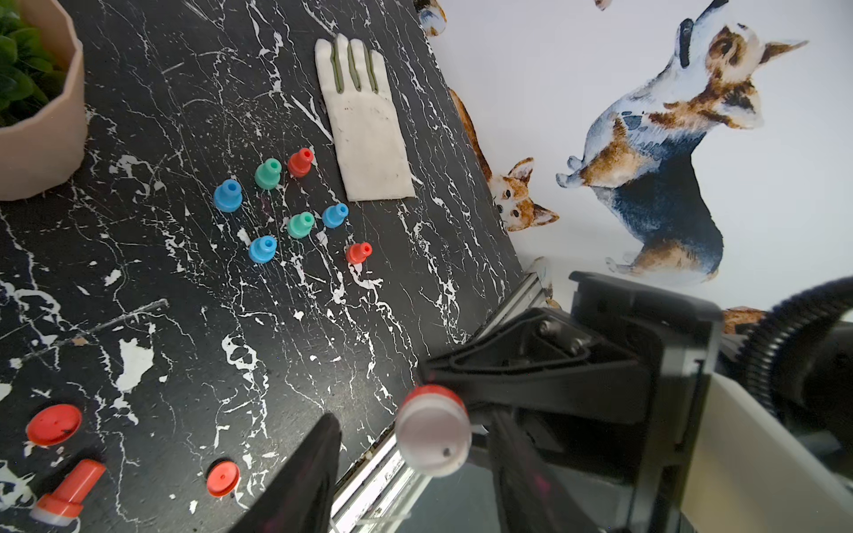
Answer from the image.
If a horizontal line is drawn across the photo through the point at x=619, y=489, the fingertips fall above it.
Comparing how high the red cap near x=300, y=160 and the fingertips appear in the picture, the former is higher.
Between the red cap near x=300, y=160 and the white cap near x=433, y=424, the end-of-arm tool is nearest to the white cap.
